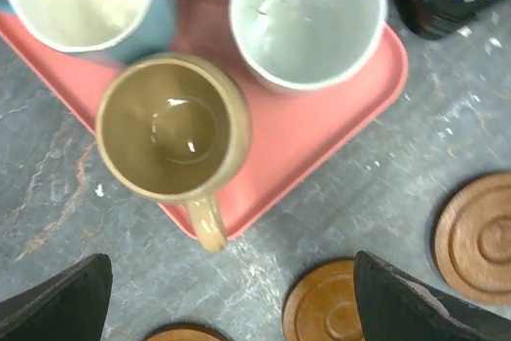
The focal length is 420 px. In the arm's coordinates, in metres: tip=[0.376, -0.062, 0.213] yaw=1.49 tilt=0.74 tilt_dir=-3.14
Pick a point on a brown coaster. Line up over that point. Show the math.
Brown coaster: pixel (505, 231)
Where the gripper would land: (252, 195)
Error right in the image ≈ 0.204 m
Error up in the image ≈ -0.030 m
Image right, in the arm's axes = (cos(yaw), sin(yaw)) = (cos(1.49), sin(1.49)) = (0.081, 0.997)
Image up, in the arm's axes = (-sin(yaw), cos(yaw)) = (-0.997, 0.081)
Move = error right · image right + error up · image up = 0.204 · (0.081, 0.997) + (-0.030) · (-0.997, 0.081) = (0.046, 0.201) m
Target = tip + move = (0.376, -0.062) + (0.046, 0.201) = (0.422, 0.139) m
Distance to move = √(0.046² + 0.201²) = 0.206 m
Lined up already (within 0.02 m)? 0.206 ≥ 0.02, so no
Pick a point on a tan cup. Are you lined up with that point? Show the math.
Tan cup: pixel (172, 114)
Where the gripper would land: (252, 195)
Error right in the image ≈ -0.061 m
Error up in the image ≈ 0.065 m
Image right, in the arm's axes = (cos(yaw), sin(yaw)) = (cos(1.49), sin(1.49)) = (0.081, 0.997)
Image up, in the arm's axes = (-sin(yaw), cos(yaw)) = (-0.997, 0.081)
Move = error right · image right + error up · image up = -0.061 · (0.081, 0.997) + 0.065 · (-0.997, 0.081) = (-0.070, -0.056) m
Target = tip + move = (0.376, -0.062) + (-0.070, -0.056) = (0.306, -0.118) m
Distance to move = √((-0.070)² + (-0.056)²) = 0.090 m
Lined up (within 0.02 m)? 0.090 ≥ 0.02, so no
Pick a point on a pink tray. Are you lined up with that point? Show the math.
Pink tray: pixel (305, 126)
Where the gripper would land: (252, 195)
Error right in the image ≈ 0.043 m
Error up in the image ≈ 0.055 m
Image right, in the arm's axes = (cos(yaw), sin(yaw)) = (cos(1.49), sin(1.49)) = (0.081, 0.997)
Image up, in the arm's axes = (-sin(yaw), cos(yaw)) = (-0.997, 0.081)
Move = error right · image right + error up · image up = 0.043 · (0.081, 0.997) + 0.055 · (-0.997, 0.081) = (-0.051, 0.047) m
Target = tip + move = (0.376, -0.062) + (-0.051, 0.047) = (0.325, -0.015) m
Distance to move = √((-0.051)² + 0.047²) = 0.069 m
Lined up (within 0.02 m)? 0.069 ≥ 0.02, so no
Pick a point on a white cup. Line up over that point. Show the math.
White cup: pixel (307, 17)
Where the gripper would land: (252, 195)
Error right in the image ≈ 0.043 m
Error up in the image ≈ 0.136 m
Image right, in the arm's axes = (cos(yaw), sin(yaw)) = (cos(1.49), sin(1.49)) = (0.081, 0.997)
Image up, in the arm's axes = (-sin(yaw), cos(yaw)) = (-0.997, 0.081)
Move = error right · image right + error up · image up = 0.043 · (0.081, 0.997) + 0.136 · (-0.997, 0.081) = (-0.132, 0.054) m
Target = tip + move = (0.376, -0.062) + (-0.132, 0.054) = (0.244, -0.008) m
Distance to move = √((-0.132)² + 0.054²) = 0.143 m
Lined up already (within 0.02 m)? 0.143 ≥ 0.02, so no
